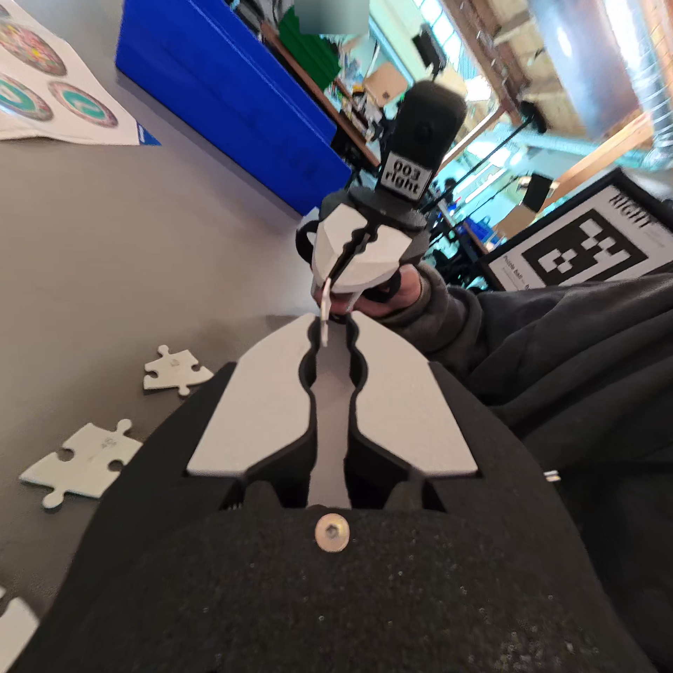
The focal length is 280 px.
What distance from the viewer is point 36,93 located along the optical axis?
216 millimetres

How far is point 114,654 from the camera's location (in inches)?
1.46

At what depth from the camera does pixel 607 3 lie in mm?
2349

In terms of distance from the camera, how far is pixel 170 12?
10.86 inches

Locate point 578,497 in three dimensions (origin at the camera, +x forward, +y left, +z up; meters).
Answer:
(0.265, -0.227, -0.151)

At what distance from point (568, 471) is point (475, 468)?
30.8 centimetres

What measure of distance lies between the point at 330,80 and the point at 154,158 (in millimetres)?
1437

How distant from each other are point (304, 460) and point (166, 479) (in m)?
0.031

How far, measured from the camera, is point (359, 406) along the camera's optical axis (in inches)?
3.08

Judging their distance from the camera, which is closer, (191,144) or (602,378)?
(602,378)

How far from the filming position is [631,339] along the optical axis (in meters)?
0.280

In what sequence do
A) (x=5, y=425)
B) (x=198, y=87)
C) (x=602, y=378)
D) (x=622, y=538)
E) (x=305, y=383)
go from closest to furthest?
(x=305, y=383) < (x=5, y=425) < (x=622, y=538) < (x=602, y=378) < (x=198, y=87)

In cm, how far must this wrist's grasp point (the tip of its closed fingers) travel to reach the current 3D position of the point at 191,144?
33.4

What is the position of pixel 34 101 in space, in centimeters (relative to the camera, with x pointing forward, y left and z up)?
(21.1, 22.5, 17.5)

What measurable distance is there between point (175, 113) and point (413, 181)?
31.2 centimetres

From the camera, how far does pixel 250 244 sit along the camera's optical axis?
0.308 metres

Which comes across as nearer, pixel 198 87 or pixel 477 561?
pixel 477 561

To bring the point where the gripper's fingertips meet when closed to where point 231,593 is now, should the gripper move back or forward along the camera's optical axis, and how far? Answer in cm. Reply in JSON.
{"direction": "back", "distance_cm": 10.1}

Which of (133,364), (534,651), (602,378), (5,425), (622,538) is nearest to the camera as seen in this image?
(534,651)

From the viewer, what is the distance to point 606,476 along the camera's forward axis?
0.842ft

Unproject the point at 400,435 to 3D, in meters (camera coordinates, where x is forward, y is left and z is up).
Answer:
(0.070, -0.016, -0.025)

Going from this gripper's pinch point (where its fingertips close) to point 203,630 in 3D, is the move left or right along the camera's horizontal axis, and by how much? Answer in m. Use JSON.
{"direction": "left", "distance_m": 0.017}

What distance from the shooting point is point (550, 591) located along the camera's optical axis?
0.043 metres

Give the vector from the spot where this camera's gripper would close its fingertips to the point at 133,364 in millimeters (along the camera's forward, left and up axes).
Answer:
(17, 114, -25)

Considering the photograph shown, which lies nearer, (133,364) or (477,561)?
(477,561)

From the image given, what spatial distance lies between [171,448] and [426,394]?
0.068 m

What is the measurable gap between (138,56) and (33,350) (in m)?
0.355
